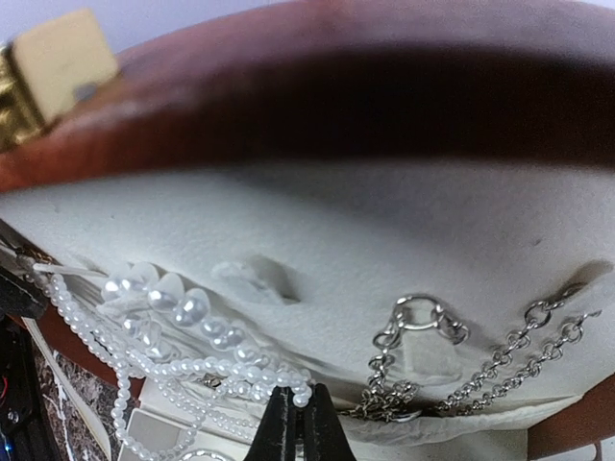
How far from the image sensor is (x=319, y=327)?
65mm

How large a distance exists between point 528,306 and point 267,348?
2.36 inches

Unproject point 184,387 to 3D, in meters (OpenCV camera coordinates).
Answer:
(-0.044, 0.060, 0.111)

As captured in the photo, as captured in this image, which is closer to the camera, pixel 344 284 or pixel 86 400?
pixel 344 284

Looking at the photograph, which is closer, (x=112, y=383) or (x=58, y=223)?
(x=58, y=223)

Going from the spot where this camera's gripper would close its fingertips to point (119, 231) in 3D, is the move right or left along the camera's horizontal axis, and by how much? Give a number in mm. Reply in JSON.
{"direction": "left", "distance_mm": 34}

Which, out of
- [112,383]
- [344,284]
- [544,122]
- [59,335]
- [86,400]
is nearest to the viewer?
[544,122]

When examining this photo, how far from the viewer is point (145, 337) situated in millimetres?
78

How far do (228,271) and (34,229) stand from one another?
2.38 inches

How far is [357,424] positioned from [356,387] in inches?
1.19

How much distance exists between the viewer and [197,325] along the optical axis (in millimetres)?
69

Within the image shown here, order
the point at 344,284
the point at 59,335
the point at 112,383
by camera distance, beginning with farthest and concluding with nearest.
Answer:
the point at 112,383
the point at 59,335
the point at 344,284

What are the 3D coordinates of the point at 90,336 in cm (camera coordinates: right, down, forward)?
(-6.5, 3.3, 8.5)

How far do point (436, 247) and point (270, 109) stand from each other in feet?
0.090

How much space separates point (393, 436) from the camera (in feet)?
0.339

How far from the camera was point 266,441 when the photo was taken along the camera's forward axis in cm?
6.3

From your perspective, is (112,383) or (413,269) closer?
(413,269)

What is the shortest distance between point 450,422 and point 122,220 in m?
0.121

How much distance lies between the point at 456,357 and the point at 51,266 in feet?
0.349

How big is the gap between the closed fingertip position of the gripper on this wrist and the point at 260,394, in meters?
0.013

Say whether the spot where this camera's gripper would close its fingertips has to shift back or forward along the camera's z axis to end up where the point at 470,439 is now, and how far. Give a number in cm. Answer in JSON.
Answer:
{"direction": "forward", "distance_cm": 2.3}

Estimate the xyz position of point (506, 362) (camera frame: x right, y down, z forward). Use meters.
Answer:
(0.049, 0.031, 0.063)

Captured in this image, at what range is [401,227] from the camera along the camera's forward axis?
4.1cm

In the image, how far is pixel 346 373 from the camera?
0.081m

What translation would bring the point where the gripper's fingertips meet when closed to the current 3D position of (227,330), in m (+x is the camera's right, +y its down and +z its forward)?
(-0.016, -0.030, -0.024)

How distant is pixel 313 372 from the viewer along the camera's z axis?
8.5 centimetres

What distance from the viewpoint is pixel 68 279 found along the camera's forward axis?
0.080 m
